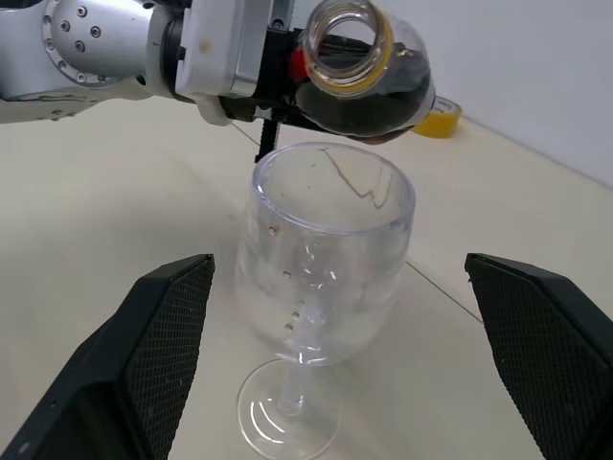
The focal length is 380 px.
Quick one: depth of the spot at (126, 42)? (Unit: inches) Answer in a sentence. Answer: Looking through the camera, the spot at (126, 42) is about 7.9 in away.
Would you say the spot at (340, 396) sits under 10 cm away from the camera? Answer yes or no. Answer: No.
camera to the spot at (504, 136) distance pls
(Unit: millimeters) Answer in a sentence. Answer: The depth of the spot at (504, 136) is 663 mm.
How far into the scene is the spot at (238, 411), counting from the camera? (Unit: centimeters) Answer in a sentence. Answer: From where the picture was taken, the spot at (238, 411) is about 24.2 cm away.
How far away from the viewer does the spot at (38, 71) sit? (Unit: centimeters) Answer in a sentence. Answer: The depth of the spot at (38, 71) is 21.0 cm.
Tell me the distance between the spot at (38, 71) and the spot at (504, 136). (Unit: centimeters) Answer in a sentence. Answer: The spot at (504, 136) lies at a distance from the spot at (38, 71) of about 68.2 cm.
